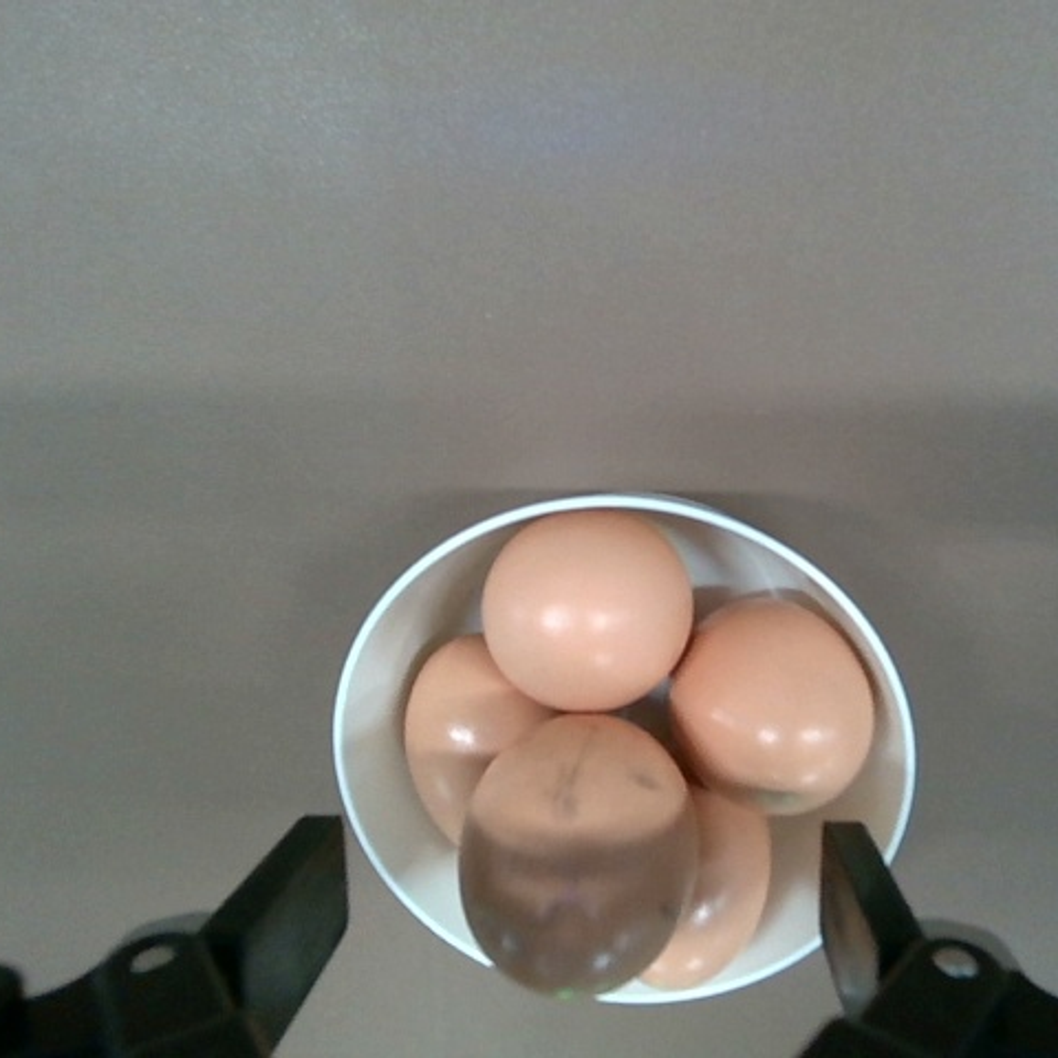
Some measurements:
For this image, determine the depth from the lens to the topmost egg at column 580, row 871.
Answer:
About 14 centimeters.
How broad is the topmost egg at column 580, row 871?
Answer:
About 4 centimeters.
